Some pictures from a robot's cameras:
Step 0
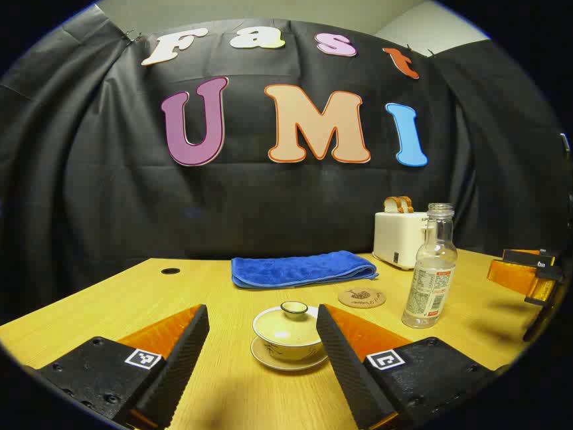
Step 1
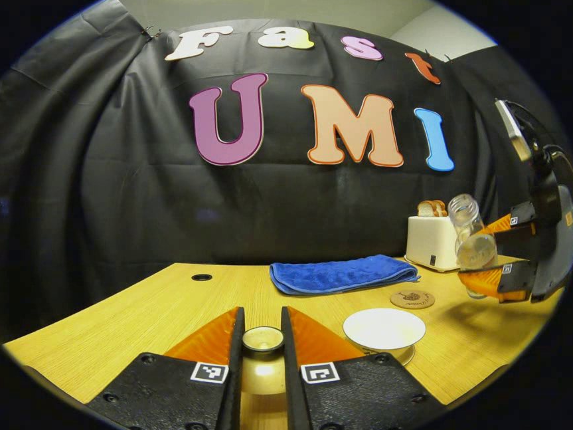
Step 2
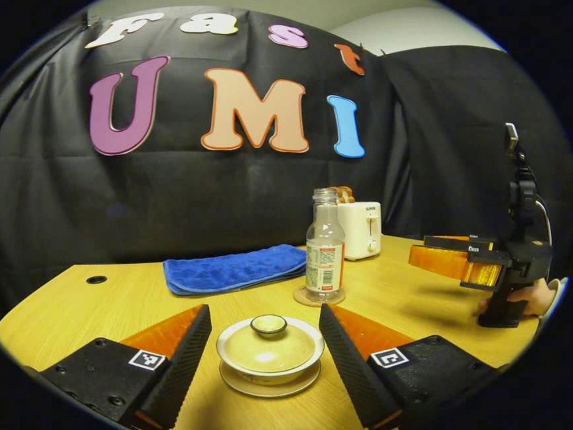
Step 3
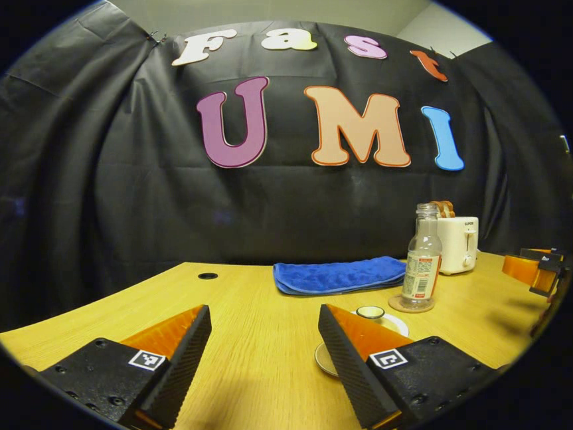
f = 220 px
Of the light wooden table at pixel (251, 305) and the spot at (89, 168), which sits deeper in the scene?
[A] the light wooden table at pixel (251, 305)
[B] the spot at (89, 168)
[B] the spot at (89, 168)
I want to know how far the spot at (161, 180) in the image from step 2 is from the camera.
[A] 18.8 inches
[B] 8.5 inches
[A] 18.8 inches
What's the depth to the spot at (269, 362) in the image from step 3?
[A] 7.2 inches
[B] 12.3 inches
[A] 7.2 inches
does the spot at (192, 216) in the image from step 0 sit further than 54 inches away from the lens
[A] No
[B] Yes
[A] No
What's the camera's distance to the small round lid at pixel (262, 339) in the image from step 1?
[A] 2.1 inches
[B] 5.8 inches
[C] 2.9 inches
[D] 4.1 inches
[D] 4.1 inches
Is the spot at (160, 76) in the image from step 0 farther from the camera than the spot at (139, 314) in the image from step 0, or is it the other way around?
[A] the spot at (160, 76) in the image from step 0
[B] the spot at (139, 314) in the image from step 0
[A] the spot at (160, 76) in the image from step 0
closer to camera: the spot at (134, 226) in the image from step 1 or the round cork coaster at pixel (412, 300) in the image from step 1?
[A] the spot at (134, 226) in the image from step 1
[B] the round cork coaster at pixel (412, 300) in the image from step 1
[B] the round cork coaster at pixel (412, 300) in the image from step 1
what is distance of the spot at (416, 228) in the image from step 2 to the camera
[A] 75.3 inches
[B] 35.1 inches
[B] 35.1 inches
